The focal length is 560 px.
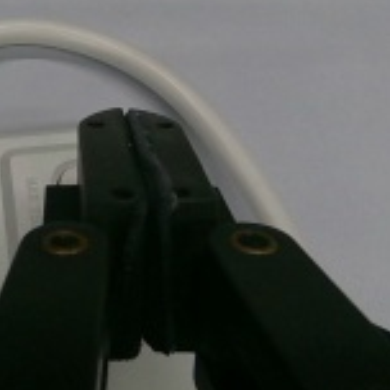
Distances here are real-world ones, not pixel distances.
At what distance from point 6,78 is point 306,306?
11.0cm

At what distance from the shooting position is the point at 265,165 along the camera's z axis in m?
0.16

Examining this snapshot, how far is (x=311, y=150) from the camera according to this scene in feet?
0.55

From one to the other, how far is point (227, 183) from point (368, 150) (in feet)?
0.15

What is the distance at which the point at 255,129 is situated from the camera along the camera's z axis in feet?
0.54

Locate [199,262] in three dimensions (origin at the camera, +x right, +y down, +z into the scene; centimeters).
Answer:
(0.0, 1.0, 8.2)

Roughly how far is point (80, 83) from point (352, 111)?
82 millimetres

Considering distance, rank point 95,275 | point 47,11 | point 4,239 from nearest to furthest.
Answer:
point 95,275 < point 4,239 < point 47,11

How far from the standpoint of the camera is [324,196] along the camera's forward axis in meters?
0.17

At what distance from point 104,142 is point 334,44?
4.33 inches

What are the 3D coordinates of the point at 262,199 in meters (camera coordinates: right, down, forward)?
(0.015, 0.001, 0.141)

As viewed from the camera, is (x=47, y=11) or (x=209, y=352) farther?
(x=47, y=11)

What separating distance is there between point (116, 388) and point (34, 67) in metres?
0.09

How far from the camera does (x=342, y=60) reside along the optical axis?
0.593ft

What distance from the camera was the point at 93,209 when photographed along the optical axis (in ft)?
0.27

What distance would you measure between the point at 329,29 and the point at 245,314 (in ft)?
0.45

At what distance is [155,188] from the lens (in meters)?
0.09

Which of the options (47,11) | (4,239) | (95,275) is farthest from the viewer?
(47,11)

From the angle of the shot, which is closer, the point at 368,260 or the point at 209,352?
the point at 209,352

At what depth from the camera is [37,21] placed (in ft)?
0.48

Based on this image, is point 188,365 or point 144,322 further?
point 188,365

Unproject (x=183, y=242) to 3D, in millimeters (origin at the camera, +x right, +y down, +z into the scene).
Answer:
(-2, 7, 82)

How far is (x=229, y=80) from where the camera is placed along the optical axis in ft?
0.55
